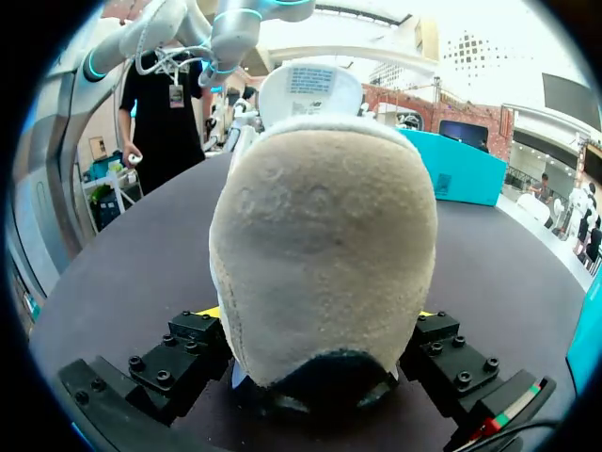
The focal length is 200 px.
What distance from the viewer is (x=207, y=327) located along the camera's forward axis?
0.227 ft

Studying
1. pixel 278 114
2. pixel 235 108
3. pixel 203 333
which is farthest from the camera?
pixel 235 108

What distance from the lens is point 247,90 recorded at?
240.7cm

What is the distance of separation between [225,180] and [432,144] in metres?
0.46

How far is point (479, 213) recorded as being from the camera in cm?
33.8

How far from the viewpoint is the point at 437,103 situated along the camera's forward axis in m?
4.17

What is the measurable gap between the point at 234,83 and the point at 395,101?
4982 millimetres

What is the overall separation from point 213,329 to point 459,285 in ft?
0.69

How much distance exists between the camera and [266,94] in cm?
11.2

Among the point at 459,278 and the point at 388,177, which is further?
the point at 459,278

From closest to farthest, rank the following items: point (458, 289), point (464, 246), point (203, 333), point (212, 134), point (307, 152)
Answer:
point (307, 152) < point (203, 333) < point (458, 289) < point (464, 246) < point (212, 134)

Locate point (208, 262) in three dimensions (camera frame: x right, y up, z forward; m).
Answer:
(-0.106, -0.031, 0.175)

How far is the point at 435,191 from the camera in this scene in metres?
0.37

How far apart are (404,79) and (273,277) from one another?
23.416ft

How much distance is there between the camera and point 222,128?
12.343ft

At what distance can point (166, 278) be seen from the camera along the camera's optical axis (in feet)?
0.48

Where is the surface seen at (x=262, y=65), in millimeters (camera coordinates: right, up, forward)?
(-1790, 5707, 4861)

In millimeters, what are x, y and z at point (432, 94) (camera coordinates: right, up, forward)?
(3544, 4131, 4131)

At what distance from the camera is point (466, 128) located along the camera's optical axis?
403.0 cm

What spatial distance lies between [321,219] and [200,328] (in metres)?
0.07

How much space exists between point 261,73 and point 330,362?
748.0 cm

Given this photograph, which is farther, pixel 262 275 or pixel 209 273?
pixel 209 273

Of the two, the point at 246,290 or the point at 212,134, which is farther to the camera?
the point at 212,134
